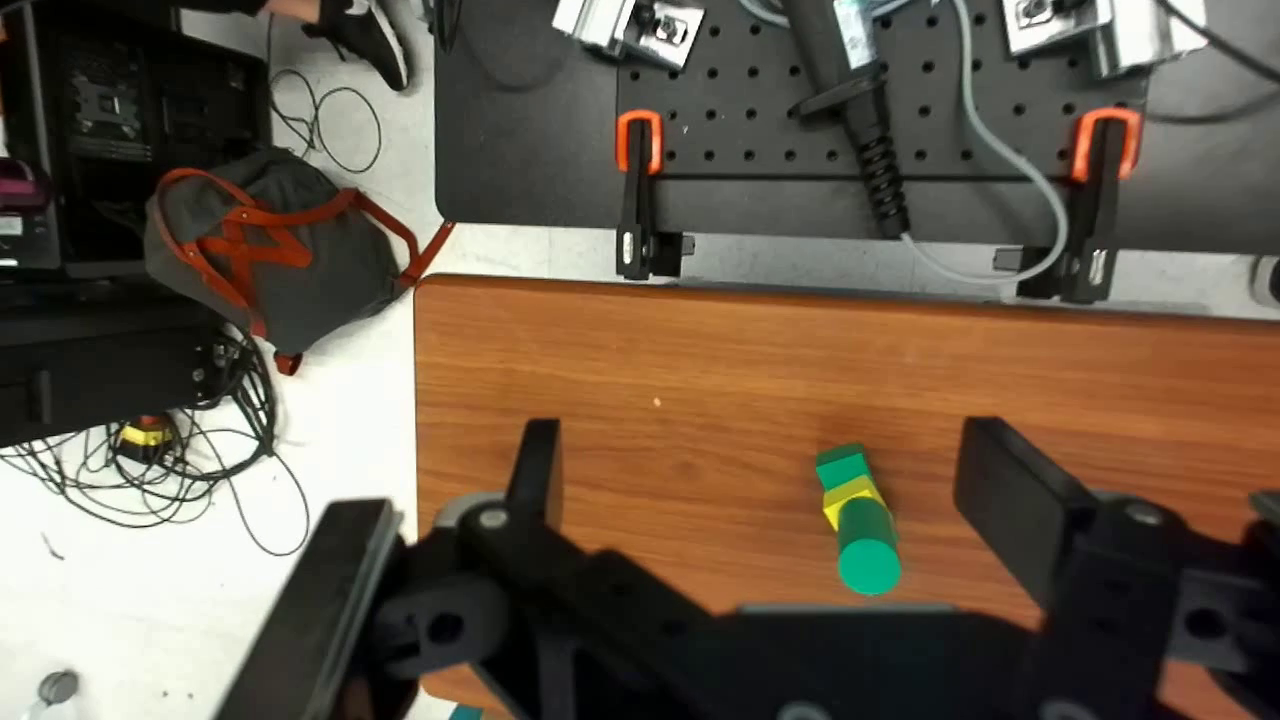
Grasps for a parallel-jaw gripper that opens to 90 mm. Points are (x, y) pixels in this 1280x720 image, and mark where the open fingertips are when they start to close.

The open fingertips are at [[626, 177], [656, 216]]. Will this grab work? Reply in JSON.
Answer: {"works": false, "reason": "too_narrow"}

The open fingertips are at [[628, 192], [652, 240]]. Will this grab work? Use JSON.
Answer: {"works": false, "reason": "too_narrow"}

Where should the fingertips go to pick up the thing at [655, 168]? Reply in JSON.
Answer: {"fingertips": [[617, 196], [665, 197]]}

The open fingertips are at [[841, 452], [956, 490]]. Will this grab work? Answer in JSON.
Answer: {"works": false, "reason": "misses"}

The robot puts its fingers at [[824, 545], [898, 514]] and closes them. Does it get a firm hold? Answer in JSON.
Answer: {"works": true}

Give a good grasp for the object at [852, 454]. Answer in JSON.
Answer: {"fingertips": [[816, 547], [902, 506]]}

